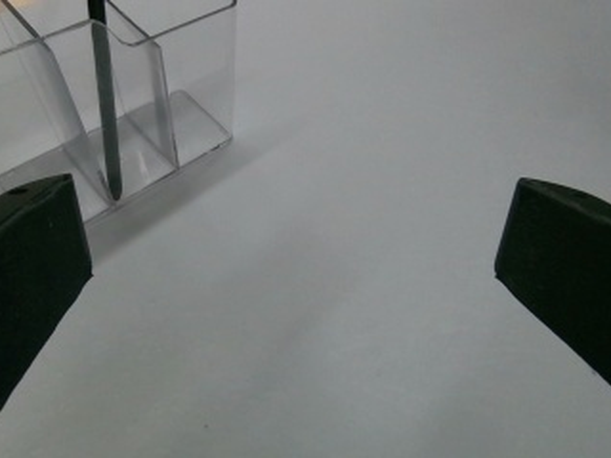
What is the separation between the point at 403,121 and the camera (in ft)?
0.924

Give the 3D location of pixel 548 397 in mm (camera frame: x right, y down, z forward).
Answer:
(109, 76, 195)

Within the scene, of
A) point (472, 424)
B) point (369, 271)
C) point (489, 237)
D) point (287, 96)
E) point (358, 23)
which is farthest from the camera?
point (358, 23)

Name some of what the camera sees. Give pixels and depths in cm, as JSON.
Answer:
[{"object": "organizer", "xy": [170, 86], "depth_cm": 18.2}, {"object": "pen", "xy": [104, 115], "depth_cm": 16.5}]

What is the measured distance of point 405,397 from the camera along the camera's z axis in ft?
0.607

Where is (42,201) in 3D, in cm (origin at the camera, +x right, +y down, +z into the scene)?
(-4.7, -0.5, 7.1)

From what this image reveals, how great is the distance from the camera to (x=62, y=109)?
0.149 metres

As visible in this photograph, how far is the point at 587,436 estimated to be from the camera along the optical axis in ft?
0.618

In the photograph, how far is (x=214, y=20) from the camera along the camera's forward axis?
0.572ft

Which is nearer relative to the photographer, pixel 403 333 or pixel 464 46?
pixel 403 333

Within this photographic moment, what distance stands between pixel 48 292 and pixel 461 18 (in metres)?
0.388

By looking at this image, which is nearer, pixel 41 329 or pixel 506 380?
pixel 41 329

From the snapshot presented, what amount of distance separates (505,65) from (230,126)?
0.742 feet

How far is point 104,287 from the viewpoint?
0.190 meters

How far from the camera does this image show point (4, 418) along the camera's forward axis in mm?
155

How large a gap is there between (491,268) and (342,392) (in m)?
0.107

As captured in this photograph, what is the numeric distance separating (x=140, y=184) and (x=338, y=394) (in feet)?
0.475

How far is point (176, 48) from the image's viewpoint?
170 millimetres
